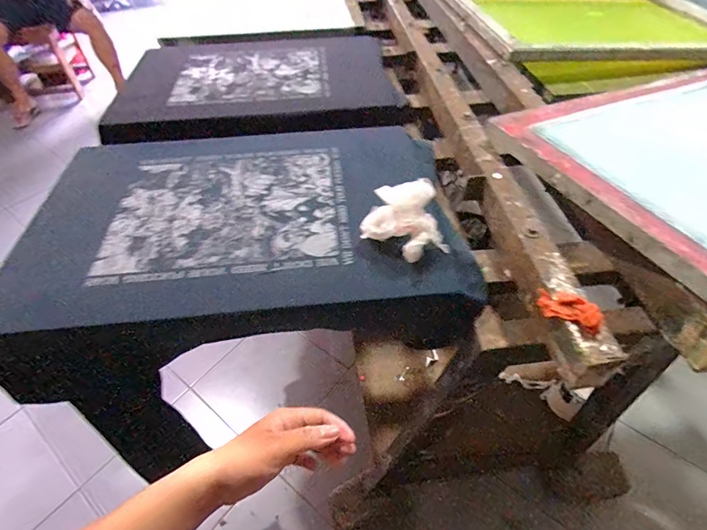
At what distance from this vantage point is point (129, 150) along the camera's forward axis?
0.680m

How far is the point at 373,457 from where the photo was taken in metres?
1.092

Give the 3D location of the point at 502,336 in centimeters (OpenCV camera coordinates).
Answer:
(18.8, 9.0, 48.6)

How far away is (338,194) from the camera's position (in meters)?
0.596

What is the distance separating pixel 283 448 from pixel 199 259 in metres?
0.302

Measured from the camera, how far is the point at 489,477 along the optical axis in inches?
41.41

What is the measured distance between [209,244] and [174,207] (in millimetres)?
98

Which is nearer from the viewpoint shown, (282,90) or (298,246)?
(298,246)

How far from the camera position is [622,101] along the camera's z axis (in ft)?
2.160

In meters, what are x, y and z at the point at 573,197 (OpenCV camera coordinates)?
(0.287, -0.088, 0.502)

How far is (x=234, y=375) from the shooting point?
1.390 meters

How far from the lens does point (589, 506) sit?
101.5cm

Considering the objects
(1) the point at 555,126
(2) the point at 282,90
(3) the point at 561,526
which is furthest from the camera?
(3) the point at 561,526

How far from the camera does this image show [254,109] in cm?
79.5

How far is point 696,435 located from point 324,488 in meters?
1.164

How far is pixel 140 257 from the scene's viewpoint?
1.692ft

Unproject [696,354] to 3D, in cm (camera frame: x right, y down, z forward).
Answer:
(36.1, 9.4, 40.6)

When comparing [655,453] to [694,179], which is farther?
[655,453]

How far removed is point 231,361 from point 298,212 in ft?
3.212

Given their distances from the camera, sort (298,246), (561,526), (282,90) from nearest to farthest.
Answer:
(298,246), (282,90), (561,526)

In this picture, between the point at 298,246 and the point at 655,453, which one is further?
the point at 655,453

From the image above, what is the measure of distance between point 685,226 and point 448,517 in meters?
0.936

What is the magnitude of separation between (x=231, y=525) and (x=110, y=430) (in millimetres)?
606
